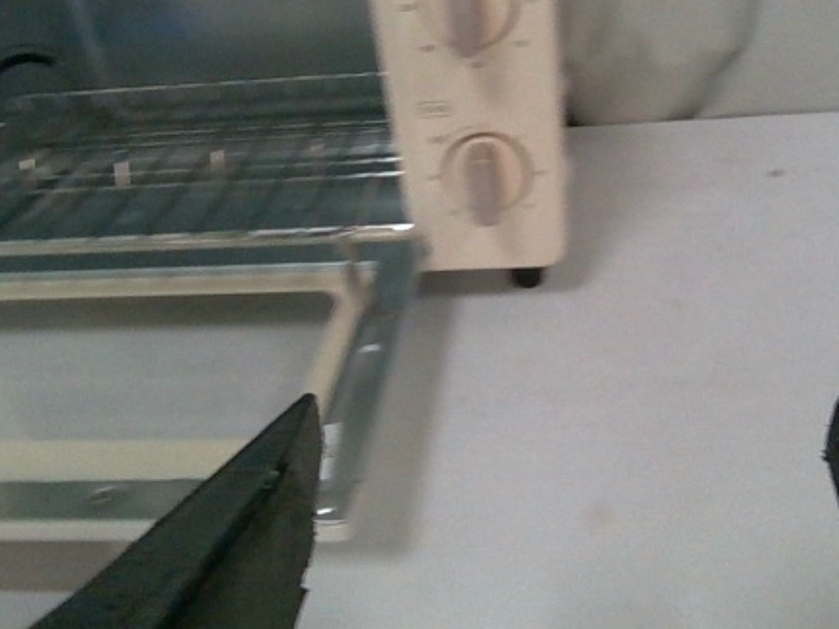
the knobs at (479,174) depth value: 0.32 metres
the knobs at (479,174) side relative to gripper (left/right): Left
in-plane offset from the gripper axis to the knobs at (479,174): 0.02 metres left, 0.07 metres down
